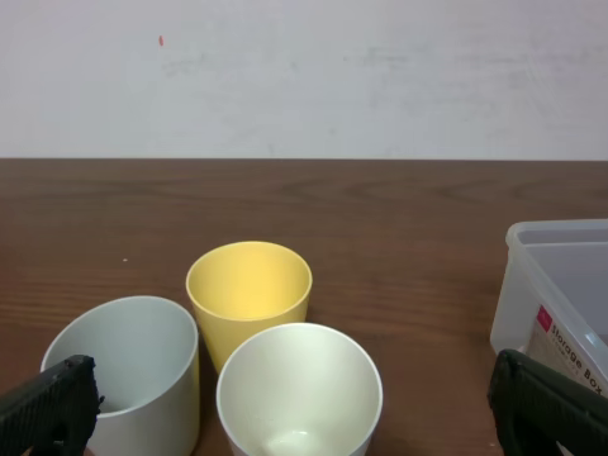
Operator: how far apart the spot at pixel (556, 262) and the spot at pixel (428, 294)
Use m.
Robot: 0.107
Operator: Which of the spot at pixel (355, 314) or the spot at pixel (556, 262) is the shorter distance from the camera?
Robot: spot at pixel (556, 262)
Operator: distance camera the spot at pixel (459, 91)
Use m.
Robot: 0.550
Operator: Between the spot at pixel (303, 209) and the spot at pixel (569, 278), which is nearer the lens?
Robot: spot at pixel (569, 278)
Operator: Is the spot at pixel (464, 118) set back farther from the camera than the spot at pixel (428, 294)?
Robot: yes
